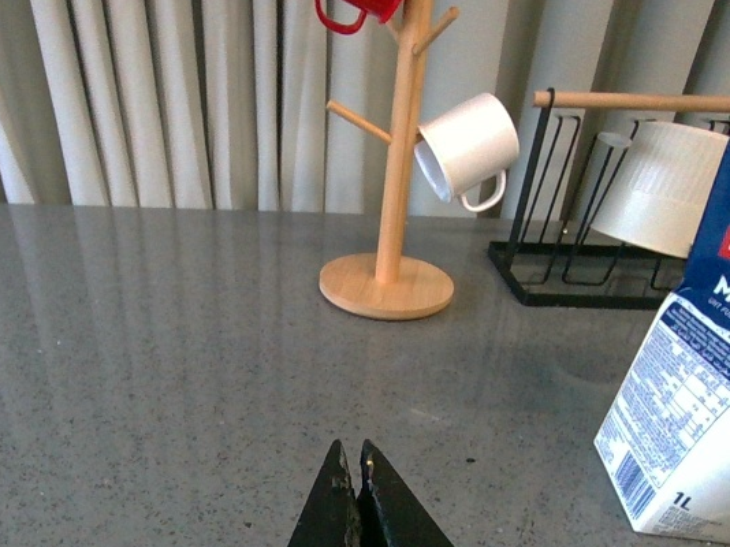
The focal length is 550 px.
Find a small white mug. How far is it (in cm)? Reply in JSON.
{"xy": [469, 149], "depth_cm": 44.0}
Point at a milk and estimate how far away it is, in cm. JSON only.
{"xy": [674, 428], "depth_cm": 26.8}
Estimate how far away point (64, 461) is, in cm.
32.0
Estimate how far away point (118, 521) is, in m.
0.282
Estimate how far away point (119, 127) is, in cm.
67.8
